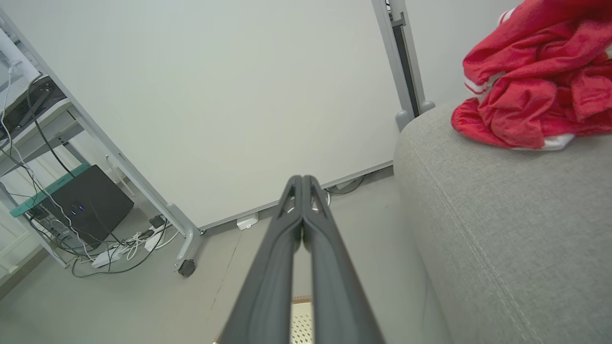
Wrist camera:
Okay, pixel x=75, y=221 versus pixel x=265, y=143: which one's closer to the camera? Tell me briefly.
Out of pixel x=75, y=221 and pixel x=265, y=143, closest to the camera is pixel x=265, y=143.
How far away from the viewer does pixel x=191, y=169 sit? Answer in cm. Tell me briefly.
From the lens, pixel x=191, y=169 is about 87.2 centimetres away.
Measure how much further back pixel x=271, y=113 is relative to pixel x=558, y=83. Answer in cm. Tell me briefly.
The extra depth of pixel x=271, y=113 over pixel x=558, y=83 is 53.4 centimetres.
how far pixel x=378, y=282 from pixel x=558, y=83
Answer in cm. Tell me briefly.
From pixel x=378, y=282 to pixel x=558, y=83 it is 51.9 centimetres.
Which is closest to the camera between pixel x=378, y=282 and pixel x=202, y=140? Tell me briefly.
The nearer to the camera, of pixel x=378, y=282 and pixel x=202, y=140, is pixel x=378, y=282.
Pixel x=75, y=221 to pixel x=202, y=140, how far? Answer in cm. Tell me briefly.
The direct distance between pixel x=75, y=221 and pixel x=202, y=140 works out to 147.4 centimetres.
